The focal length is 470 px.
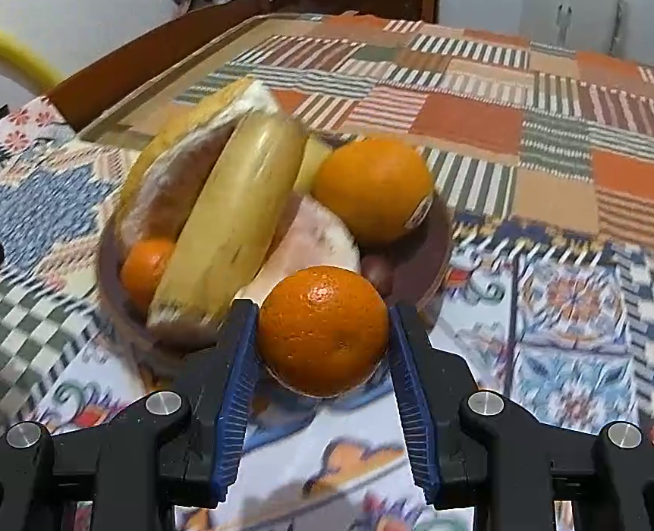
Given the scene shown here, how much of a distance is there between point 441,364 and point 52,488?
0.08 metres

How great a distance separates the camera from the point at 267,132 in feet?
0.67

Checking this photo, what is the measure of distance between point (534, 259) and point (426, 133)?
511 millimetres

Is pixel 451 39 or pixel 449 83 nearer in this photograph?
pixel 449 83

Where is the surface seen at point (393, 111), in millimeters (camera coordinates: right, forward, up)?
(116, 777, 265)

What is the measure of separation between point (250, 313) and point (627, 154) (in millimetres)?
782

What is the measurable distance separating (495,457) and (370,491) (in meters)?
0.12

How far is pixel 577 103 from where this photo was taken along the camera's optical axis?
792mm

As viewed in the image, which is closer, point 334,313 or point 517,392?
point 334,313

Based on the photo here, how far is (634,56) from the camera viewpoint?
61.55 inches

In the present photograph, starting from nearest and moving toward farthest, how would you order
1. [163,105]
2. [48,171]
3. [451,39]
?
[48,171] → [163,105] → [451,39]

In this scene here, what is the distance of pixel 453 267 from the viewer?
0.837 ft

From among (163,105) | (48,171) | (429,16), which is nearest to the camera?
(48,171)

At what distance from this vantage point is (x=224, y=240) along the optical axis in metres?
0.18

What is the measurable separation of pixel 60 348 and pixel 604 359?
27.8 centimetres

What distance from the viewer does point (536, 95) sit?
0.82 metres

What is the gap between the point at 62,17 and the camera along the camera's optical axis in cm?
121.1

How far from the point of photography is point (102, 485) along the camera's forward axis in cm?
5.8

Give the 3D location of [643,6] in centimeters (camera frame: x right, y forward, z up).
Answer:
(134.4, 140.1, 101.9)

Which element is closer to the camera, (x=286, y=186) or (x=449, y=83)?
(x=286, y=186)

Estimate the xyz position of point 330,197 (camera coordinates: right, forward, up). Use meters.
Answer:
(0.002, 0.235, 0.034)

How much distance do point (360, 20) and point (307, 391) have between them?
1268mm

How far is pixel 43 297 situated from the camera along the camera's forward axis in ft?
0.81
